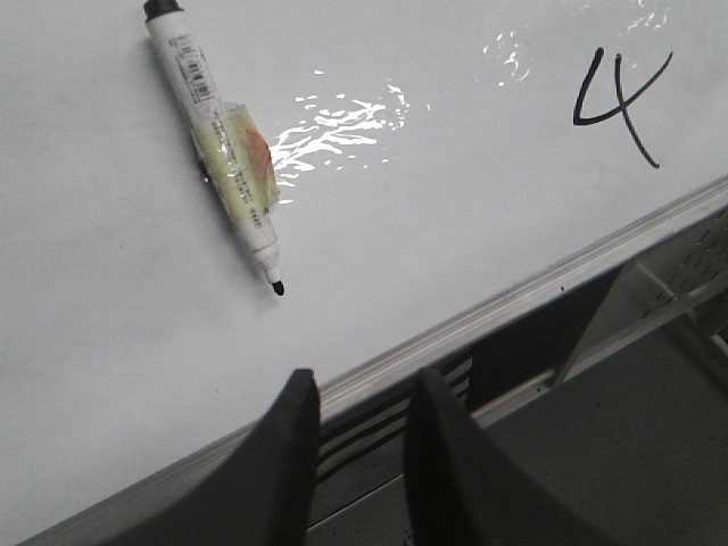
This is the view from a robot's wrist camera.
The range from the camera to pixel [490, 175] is 30.1 centimeters.
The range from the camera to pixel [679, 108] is 33.3 centimeters.
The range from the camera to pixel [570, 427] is 112.5 centimeters.
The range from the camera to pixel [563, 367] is 66.6 centimeters.
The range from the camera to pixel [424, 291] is 30.2 centimeters.
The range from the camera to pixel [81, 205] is 23.8 centimeters.
